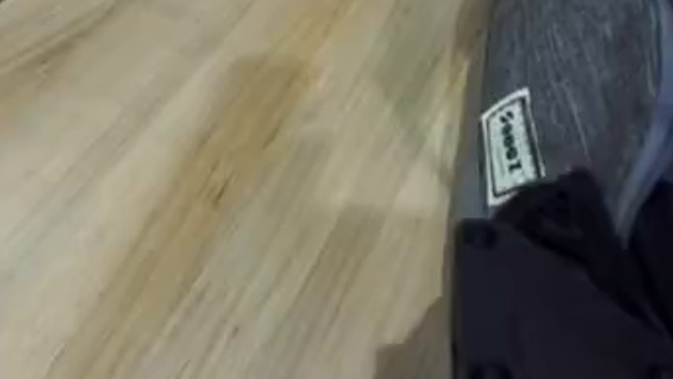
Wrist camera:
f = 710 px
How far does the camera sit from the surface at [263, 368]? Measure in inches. 8.8in
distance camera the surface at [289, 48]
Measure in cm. 29.3cm
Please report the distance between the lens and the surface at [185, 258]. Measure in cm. 24.1cm
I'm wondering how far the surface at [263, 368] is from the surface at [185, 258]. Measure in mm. 45mm
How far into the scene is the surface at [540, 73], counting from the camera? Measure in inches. 8.8in
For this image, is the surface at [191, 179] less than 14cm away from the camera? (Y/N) N
